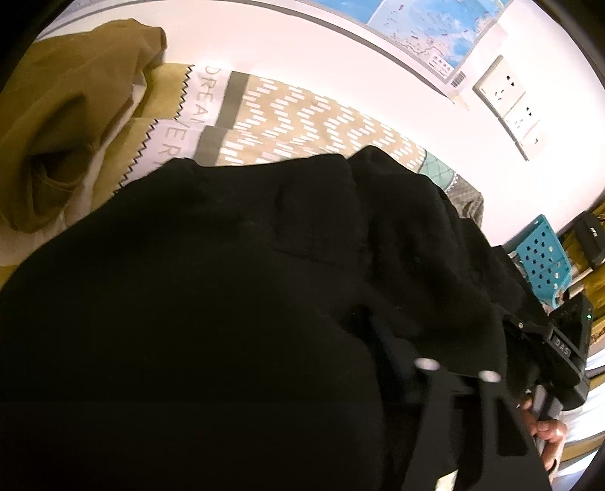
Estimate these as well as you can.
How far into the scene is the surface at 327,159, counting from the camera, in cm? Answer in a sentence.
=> It's about 15.3 centimetres away.
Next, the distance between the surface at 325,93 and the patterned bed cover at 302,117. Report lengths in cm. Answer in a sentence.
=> It's about 4.7 centimetres.
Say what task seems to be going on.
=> Handling or folding black clothing
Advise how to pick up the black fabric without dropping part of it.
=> Grip a bunched fold firmly
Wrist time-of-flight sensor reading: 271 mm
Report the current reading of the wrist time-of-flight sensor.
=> 271 mm
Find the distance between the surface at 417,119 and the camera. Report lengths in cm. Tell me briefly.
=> 26.3 centimetres from the camera.
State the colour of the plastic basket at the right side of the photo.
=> Blue
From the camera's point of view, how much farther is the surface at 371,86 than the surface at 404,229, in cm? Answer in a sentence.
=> The surface at 371,86 is 7.9 centimetres farther back.
